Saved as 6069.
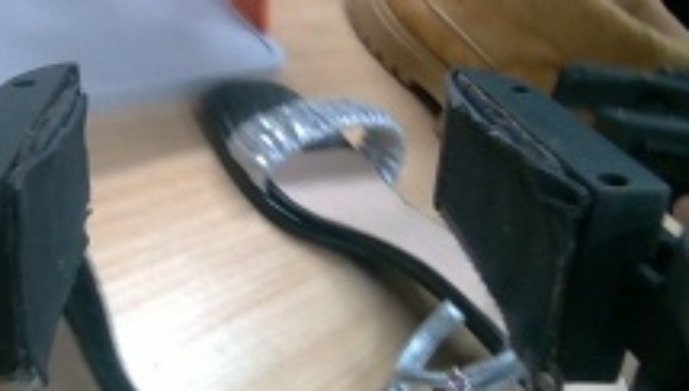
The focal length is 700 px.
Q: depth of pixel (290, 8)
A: Pixel (290, 8) sits about 54.6 cm away.
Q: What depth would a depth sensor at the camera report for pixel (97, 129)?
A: It's 32.9 cm away.
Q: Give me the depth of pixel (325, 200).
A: 36.1 cm from the camera.
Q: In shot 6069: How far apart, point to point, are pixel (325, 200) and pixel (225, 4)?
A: About 18.9 cm.
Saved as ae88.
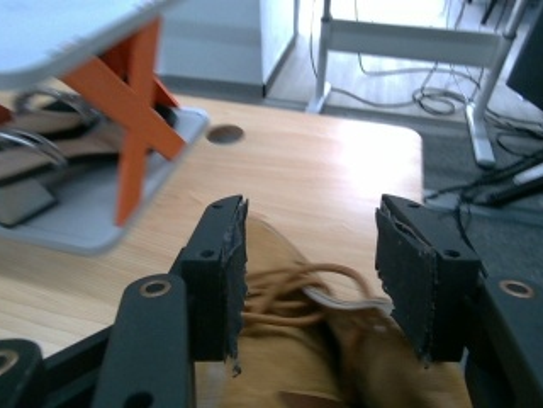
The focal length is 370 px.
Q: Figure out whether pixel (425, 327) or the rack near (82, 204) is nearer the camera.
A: The nearer one is pixel (425, 327).
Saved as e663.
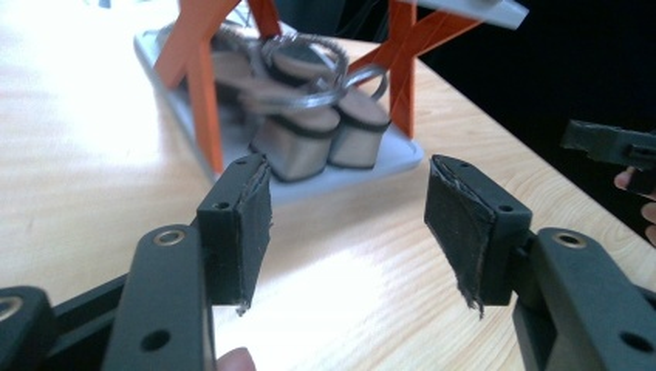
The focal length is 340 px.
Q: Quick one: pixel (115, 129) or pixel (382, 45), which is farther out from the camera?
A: Looks like pixel (382, 45).
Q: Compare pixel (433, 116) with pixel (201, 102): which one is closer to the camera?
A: That would be pixel (201, 102).
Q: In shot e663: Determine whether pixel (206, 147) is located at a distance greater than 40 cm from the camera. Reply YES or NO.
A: NO.
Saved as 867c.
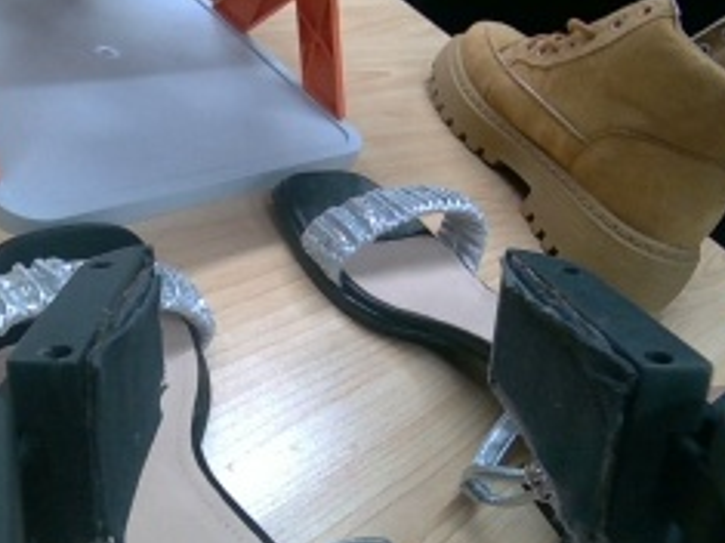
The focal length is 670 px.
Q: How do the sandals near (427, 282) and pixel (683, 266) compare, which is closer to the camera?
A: It looks like the sandals near (427, 282) is nearer.
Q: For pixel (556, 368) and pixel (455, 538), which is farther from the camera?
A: My answer is pixel (455, 538).
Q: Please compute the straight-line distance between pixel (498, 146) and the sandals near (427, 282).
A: They're about 18.7 cm apart.
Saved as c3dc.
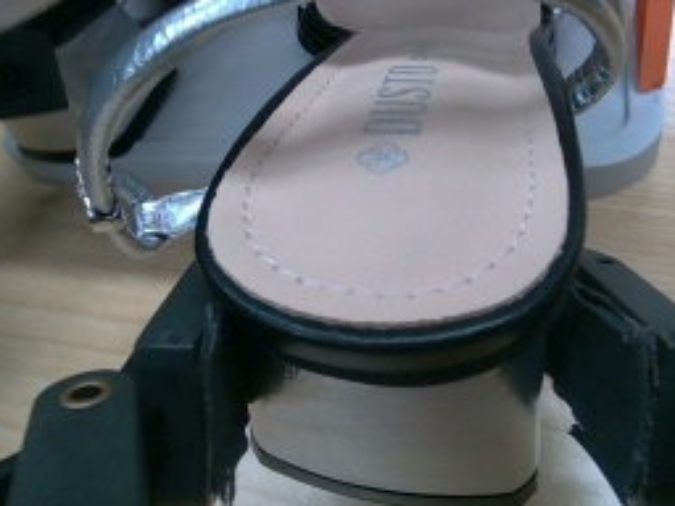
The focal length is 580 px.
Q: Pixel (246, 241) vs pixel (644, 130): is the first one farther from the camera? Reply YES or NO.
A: NO.
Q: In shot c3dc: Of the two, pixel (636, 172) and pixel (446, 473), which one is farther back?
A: Pixel (636, 172) sits farther back.
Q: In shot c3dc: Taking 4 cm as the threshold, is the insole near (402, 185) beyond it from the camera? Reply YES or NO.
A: YES.
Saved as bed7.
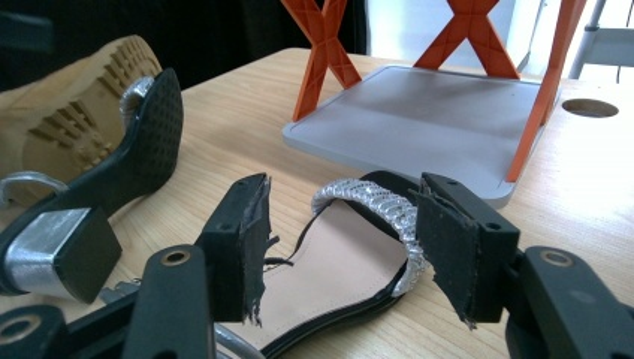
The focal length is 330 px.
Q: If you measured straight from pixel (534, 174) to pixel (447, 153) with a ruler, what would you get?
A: Roughly 7.3 cm in a straight line.
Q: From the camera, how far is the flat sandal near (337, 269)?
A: The depth is 20.3 cm.
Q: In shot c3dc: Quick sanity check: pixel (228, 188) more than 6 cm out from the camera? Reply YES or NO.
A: YES.
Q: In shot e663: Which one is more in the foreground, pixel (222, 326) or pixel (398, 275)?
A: Pixel (222, 326) sits closer.
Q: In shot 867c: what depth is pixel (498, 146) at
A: Approximately 50.1 cm.
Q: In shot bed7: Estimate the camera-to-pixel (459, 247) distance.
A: Maybe 7.9 cm.
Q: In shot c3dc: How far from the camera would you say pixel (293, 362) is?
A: Roughly 7.3 cm.
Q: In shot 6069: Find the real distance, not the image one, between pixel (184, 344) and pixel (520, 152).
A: About 21.1 cm.
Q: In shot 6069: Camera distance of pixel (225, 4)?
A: I'd say 47.1 cm.
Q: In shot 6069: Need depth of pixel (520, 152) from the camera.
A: 9.2 cm.
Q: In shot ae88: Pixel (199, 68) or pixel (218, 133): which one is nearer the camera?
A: I'd say pixel (218, 133).
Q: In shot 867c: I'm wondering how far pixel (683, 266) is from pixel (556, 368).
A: About 37.3 cm, straight-line.
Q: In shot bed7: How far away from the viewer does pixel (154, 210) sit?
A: The depth is 30.3 cm.
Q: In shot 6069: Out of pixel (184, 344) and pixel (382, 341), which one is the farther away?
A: Pixel (382, 341) is the farther one.
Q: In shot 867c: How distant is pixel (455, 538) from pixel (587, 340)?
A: 20.3 cm or so.
